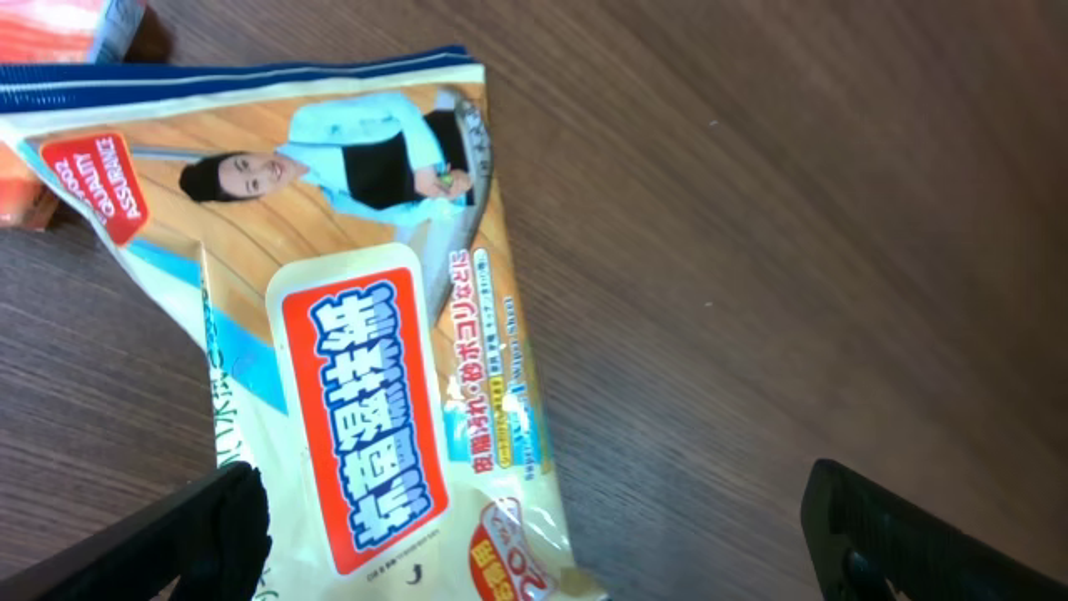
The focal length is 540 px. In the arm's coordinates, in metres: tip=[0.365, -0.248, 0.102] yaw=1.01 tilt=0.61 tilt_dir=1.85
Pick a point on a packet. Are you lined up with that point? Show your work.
Packet: at (284, 191)
Going straight down, the gripper lands at: (418, 401)
Gap right in the image ≈ -0.040 m
Gap up in the image ≈ 0.060 m
Image right, in the arm's axes = (cos(yaw), sin(yaw)) = (cos(1.01), sin(1.01)) = (0.532, 0.847)
Image up, in the arm's axes = (-sin(yaw), cos(yaw)) = (-0.847, 0.532)
Move = gap right * image right + gap up * image up = -0.040 * (0.532, 0.847) + 0.060 * (-0.847, 0.532) = (-0.072, -0.002) m
New position = tip + move = (0.365, -0.248) + (-0.072, -0.002) = (0.293, -0.250) m
Distance to move = sqrt((-0.072)^2 + (-0.002)^2) = 0.072 m
Lined up (within 0.02 m)? 0.072 >= 0.02, so no
